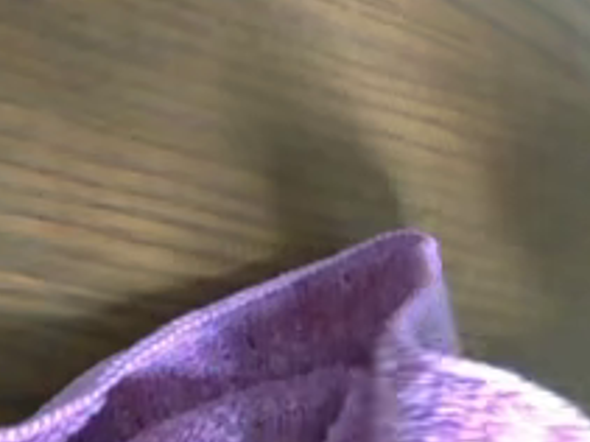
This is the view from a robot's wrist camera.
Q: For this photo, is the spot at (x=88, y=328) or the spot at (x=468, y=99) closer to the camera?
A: spot at (x=88, y=328)
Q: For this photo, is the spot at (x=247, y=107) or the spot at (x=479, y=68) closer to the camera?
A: spot at (x=247, y=107)
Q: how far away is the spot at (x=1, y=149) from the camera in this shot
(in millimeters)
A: 200
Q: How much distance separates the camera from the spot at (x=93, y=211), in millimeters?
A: 212
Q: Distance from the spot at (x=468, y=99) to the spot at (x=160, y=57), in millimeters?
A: 106
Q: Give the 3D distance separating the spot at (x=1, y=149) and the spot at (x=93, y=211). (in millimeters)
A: 26
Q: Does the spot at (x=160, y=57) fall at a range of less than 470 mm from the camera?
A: yes
